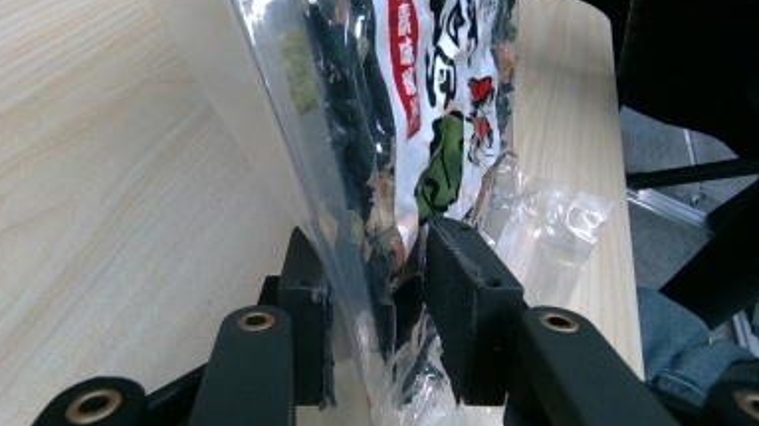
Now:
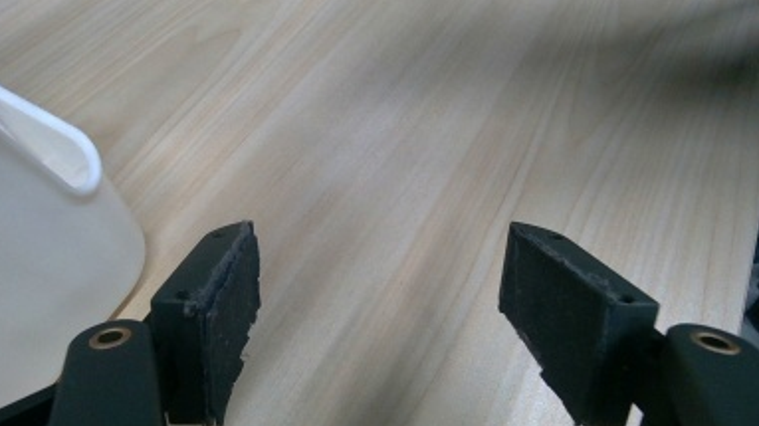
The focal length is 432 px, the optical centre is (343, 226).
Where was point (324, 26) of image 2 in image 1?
[126, 277]
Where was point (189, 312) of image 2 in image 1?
on the gripper
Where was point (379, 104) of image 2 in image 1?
out of view
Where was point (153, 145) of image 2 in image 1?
out of view
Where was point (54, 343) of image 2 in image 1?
out of view
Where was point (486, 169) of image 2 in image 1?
out of view
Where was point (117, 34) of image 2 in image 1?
out of view
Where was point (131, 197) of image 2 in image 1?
out of view
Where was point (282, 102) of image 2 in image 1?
out of view
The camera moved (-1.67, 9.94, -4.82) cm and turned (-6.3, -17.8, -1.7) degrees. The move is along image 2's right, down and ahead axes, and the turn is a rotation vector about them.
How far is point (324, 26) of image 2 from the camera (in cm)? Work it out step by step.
Same point in image 1: (126, 277)
Lens distortion: small
With the camera's turn undone = (126, 277) rotated by (6.3, 17.8, 1.7) degrees = (276, 222)
Parallax in y = 222 - 26 = 196 px
Pixels from centre = 222 - 226 = -4 px
Depth = (focal length * move down - pixels from centre * move ahead) / parallax = (432 * 9.94 - (-4) * (-4.82)) / 196 = (4294.08 - 19.28) / 196 = 4274.8 / 196 = 21.8 cm
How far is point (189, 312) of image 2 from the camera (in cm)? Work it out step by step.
Same point in image 1: it moves with the camera, so can't triangulate
Estimated depth ~ 6.7 cm
